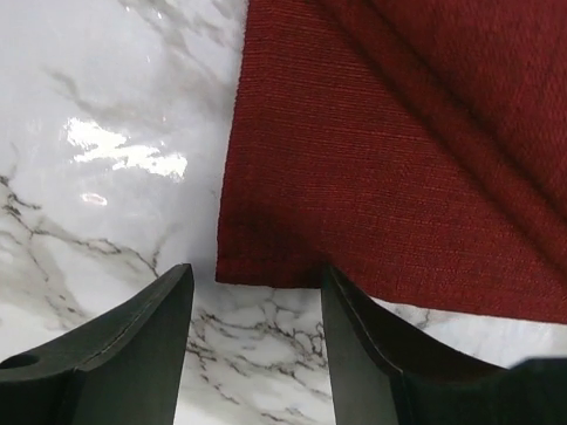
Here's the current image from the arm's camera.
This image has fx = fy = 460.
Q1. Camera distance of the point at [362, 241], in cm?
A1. 14.7 centimetres

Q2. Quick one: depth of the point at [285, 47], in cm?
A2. 12.7 centimetres

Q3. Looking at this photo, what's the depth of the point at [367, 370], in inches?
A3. 3.0 inches

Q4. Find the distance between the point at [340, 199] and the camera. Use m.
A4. 0.142 metres

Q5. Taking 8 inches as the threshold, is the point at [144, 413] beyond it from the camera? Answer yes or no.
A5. no

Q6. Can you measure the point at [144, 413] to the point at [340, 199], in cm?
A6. 8.2 centimetres

